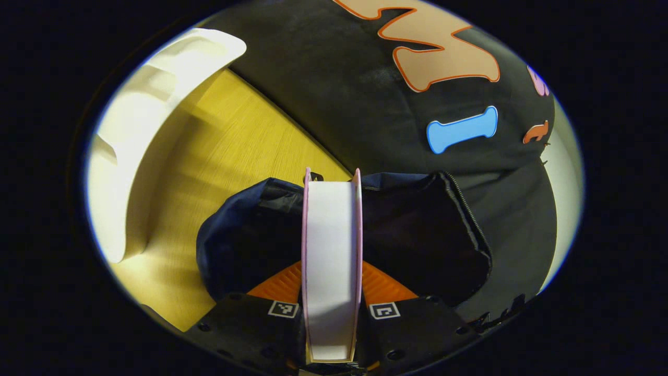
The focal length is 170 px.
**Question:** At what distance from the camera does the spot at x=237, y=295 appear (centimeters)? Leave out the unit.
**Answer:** 6

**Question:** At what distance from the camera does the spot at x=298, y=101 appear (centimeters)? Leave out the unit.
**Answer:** 35

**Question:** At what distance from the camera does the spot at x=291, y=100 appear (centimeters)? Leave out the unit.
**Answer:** 35

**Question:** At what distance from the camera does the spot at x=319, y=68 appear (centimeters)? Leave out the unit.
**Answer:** 26

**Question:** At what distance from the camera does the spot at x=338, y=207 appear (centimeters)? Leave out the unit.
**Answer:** 10

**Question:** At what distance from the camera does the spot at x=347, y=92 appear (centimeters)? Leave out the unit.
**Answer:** 31

